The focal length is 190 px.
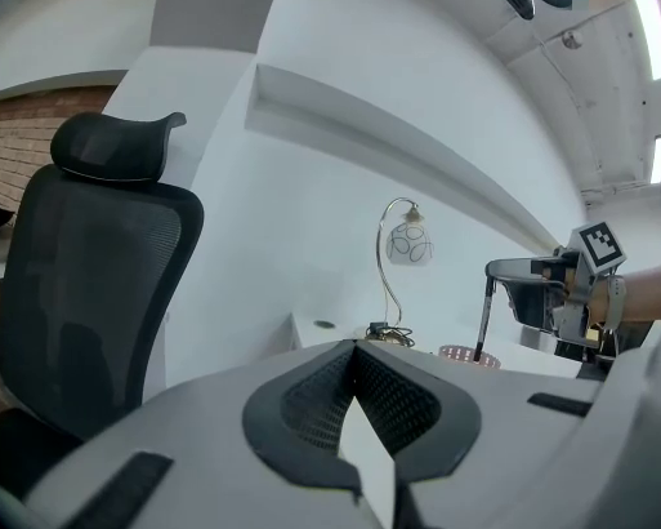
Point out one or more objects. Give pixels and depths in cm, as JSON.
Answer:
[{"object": "pen", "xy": [485, 316], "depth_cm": 22.5}, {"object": "holder", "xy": [470, 356], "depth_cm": 24.0}]

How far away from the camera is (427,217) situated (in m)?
0.794

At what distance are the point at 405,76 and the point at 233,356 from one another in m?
1.232

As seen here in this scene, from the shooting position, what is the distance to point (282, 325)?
65.0cm

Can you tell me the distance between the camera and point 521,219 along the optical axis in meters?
1.008

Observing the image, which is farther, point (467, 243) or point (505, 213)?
point (505, 213)

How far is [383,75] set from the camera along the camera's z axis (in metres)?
0.510

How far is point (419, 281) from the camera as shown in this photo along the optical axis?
799 mm

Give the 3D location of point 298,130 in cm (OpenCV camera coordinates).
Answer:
(-12.9, -48.4, 61.4)

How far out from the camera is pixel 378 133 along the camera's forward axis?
0.660 metres

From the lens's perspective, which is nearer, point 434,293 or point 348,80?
point 348,80

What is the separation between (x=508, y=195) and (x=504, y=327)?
935mm

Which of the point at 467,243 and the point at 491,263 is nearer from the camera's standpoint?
the point at 491,263

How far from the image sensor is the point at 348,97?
503mm

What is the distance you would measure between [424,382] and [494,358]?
0.252m

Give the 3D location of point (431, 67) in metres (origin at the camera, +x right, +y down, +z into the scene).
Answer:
(0.459, -0.930, 0.572)

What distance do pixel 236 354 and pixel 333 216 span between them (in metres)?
0.579

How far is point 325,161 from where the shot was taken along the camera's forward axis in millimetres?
651
